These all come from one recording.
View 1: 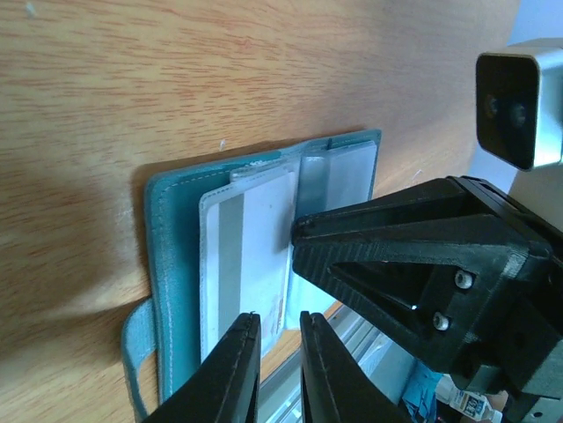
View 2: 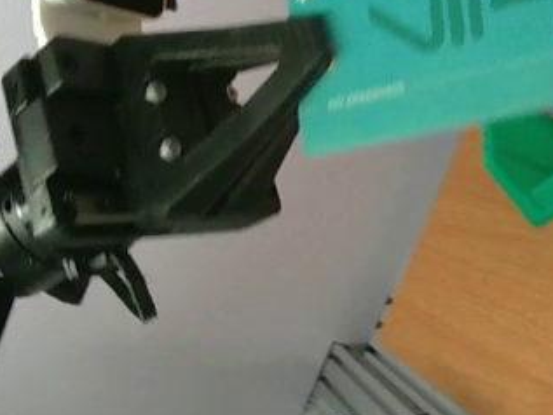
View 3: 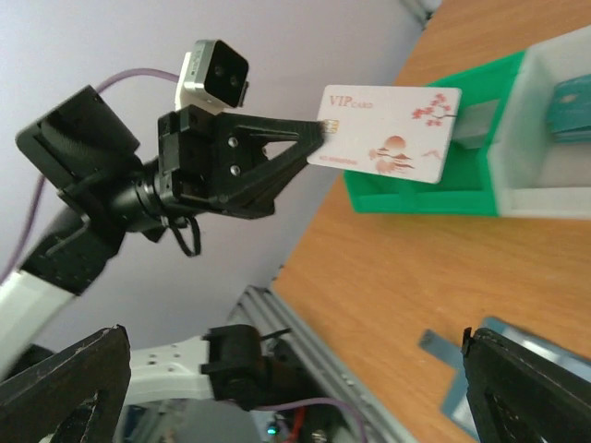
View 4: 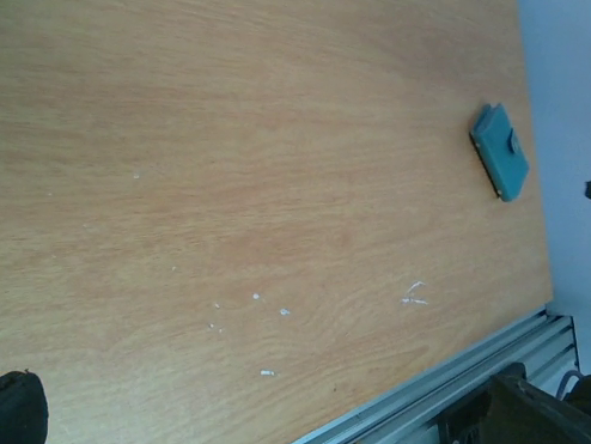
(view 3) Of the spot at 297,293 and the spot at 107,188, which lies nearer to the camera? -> the spot at 107,188
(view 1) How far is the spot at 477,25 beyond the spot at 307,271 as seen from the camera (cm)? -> approximately 20.9 cm
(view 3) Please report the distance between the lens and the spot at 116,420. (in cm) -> approximately 8.8 cm
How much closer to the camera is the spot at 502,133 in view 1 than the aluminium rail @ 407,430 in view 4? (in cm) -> 30.5 cm
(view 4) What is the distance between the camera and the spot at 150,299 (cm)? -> approximately 27.5 cm
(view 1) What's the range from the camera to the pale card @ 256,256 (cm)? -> approximately 13.4 cm
